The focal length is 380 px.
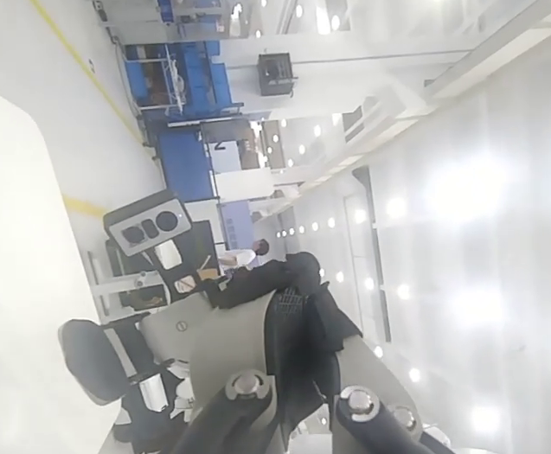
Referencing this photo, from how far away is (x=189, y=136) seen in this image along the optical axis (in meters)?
6.232

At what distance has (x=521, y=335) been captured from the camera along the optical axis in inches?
133.59

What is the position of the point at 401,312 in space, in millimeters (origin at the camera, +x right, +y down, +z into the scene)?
(2128, 1456, 6049)

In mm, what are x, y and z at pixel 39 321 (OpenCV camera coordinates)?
(-312, 134, 536)

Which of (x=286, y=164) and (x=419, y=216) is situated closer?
(x=419, y=216)

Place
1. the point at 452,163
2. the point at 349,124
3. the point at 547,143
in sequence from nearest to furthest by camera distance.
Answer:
the point at 547,143
the point at 452,163
the point at 349,124

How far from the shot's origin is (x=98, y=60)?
473.3cm

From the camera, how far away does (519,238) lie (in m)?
3.319

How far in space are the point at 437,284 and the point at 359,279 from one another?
79.18 inches

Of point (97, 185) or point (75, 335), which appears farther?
point (97, 185)

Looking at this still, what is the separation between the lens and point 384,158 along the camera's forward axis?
19.804ft

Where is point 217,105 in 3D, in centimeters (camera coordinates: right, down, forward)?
(-72.5, -154.3, 579.9)

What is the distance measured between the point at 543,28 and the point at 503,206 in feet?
4.520

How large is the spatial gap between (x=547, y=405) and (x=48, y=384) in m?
4.174

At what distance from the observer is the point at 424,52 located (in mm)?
4245

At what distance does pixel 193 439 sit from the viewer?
0.083 m

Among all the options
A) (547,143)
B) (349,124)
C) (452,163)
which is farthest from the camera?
(349,124)

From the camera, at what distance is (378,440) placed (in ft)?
0.259

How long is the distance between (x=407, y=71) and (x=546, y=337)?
305.9cm

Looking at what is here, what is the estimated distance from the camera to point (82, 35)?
4426mm

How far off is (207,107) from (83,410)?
18.532 feet

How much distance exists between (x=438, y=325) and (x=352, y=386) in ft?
18.487

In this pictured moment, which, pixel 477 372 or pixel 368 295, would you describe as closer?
pixel 477 372
